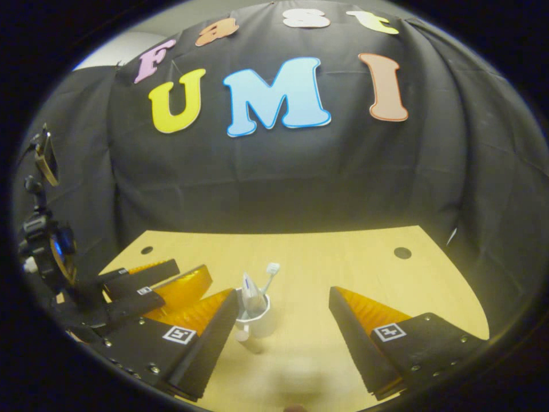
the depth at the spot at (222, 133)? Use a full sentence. The estimated depth of the spot at (222, 133) from the camera is 59.3 cm.
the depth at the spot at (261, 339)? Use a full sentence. The estimated depth of the spot at (261, 339) from the camera is 23.7 cm.
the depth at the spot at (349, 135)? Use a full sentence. The estimated depth of the spot at (349, 135) from the camera is 48.6 cm.
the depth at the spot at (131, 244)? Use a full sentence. The estimated depth of the spot at (131, 244) from the camera is 55.9 cm.
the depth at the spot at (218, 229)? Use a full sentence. The estimated depth of the spot at (218, 229) from the camera is 72.2 cm.
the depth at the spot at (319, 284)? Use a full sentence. The estimated depth of the spot at (319, 284) from the camera is 34.9 cm.
